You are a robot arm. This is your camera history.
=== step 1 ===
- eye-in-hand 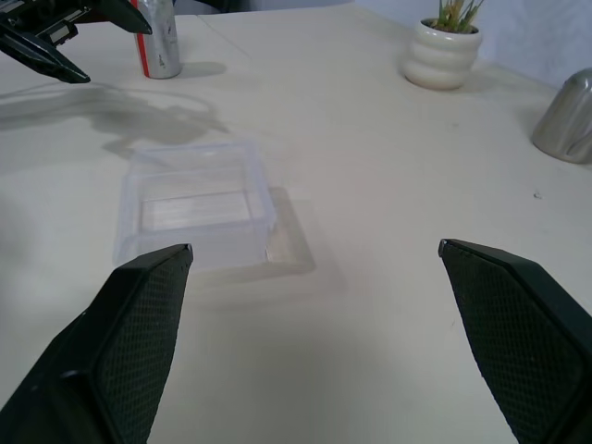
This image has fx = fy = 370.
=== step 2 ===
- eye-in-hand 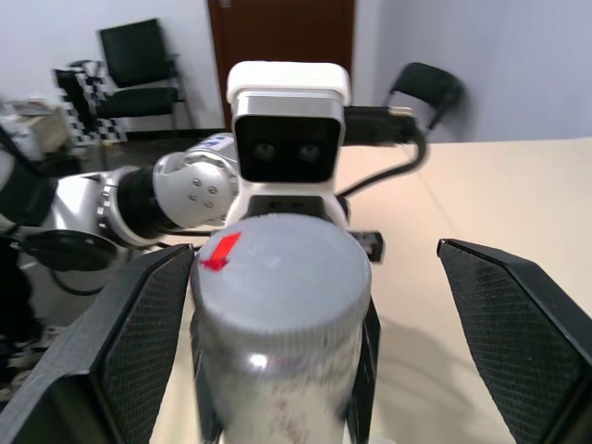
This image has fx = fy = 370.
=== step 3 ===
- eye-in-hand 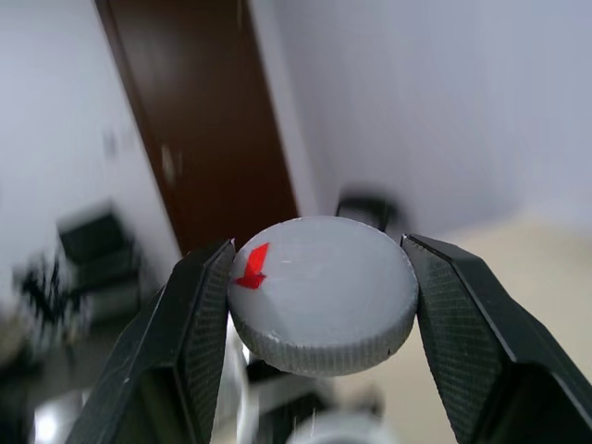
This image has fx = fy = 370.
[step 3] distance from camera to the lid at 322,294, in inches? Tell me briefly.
About 3.4 in from the camera.

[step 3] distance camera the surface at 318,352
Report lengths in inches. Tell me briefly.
Roughly 3.0 in from the viewpoint.

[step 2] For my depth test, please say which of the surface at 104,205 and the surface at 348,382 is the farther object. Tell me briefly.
I'd go with the surface at 104,205.

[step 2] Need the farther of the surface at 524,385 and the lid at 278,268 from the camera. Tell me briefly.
That would be the lid at 278,268.

